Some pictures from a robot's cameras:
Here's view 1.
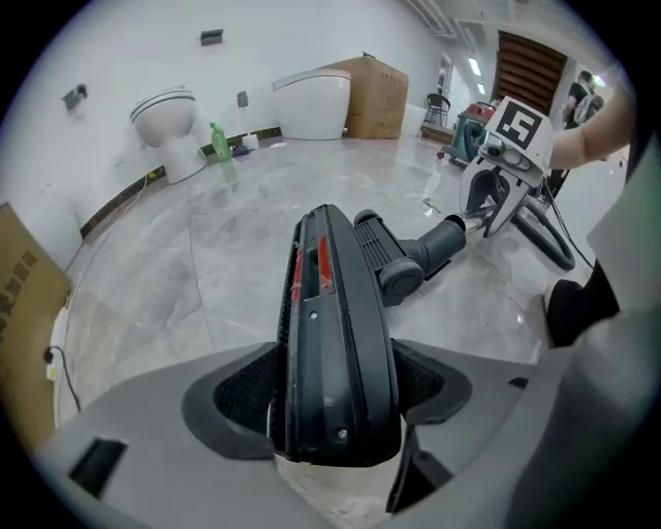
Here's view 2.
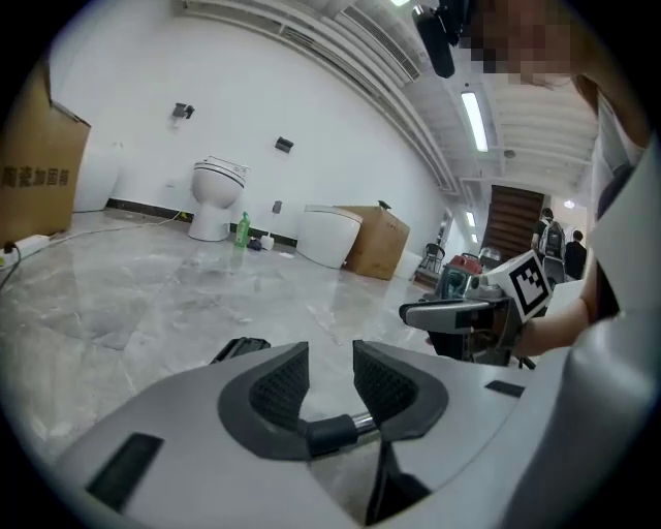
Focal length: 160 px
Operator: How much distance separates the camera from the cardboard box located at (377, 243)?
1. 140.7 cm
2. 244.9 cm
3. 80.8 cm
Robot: 1. 140.7 cm
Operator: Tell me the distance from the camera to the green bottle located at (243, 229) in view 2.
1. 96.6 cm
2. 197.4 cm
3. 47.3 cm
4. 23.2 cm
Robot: 1. 96.6 cm
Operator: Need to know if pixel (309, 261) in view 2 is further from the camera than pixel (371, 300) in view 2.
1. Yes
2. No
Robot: 1. Yes
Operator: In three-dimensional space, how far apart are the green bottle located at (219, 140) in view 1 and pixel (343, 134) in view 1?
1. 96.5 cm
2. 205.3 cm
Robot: 1. 96.5 cm
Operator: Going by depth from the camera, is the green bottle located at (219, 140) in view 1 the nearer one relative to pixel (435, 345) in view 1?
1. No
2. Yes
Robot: 1. No
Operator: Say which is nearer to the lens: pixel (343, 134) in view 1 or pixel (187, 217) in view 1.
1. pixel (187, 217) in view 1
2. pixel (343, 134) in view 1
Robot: 1. pixel (187, 217) in view 1
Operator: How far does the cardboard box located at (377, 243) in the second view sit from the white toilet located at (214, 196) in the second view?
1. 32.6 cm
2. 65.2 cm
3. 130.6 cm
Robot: 3. 130.6 cm
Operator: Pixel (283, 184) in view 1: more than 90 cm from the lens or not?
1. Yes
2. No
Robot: 2. No
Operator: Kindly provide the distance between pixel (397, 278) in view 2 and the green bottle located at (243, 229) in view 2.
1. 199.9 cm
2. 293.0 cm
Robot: 1. 199.9 cm
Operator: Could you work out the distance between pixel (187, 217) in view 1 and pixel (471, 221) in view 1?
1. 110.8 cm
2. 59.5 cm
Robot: 2. 59.5 cm
